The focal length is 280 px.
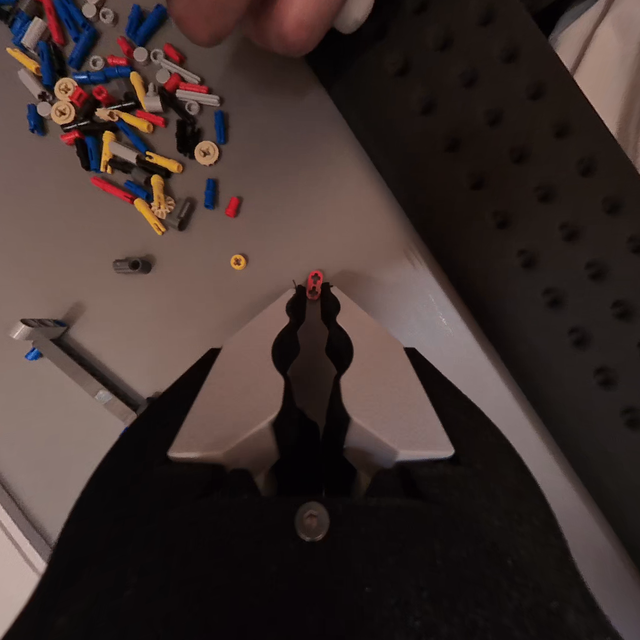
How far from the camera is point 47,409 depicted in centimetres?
14.9

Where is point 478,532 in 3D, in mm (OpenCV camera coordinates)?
(27, 36, 48)

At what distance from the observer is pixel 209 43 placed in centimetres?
10.1

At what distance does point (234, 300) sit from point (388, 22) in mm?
154

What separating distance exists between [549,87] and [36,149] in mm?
263

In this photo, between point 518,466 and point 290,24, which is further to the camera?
point 290,24

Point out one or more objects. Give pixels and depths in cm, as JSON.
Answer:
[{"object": "grey beam assembly", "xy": [77, 369], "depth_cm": 14.3}, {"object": "dark grey connector", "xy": [131, 265], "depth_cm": 14.7}]

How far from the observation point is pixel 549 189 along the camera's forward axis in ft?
0.441

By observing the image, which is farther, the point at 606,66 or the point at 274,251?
the point at 606,66

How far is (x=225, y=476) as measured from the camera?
0.060 metres

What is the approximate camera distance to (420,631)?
1.51 inches

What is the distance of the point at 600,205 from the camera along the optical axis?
0.441 feet

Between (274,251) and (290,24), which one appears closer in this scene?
(290,24)

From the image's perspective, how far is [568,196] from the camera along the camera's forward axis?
0.134 m

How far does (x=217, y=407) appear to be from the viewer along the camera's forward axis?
0.244 feet

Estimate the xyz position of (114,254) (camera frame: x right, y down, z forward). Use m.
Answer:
(-0.112, -0.035, 0.153)

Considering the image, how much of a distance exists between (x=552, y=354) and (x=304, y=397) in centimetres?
12.0

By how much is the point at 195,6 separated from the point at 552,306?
0.179 m
